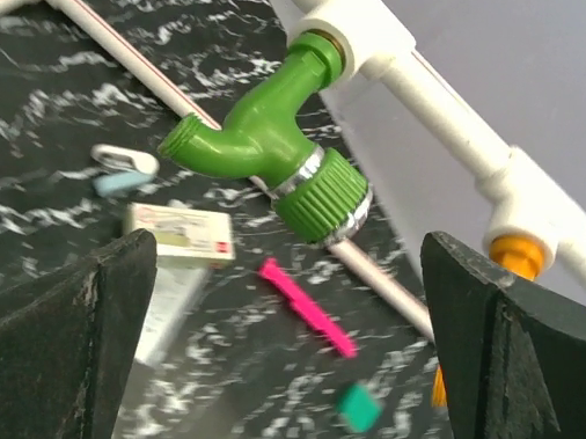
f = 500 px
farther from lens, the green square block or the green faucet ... the green square block
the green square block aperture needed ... 5.2 cm
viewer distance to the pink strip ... 61.9 cm
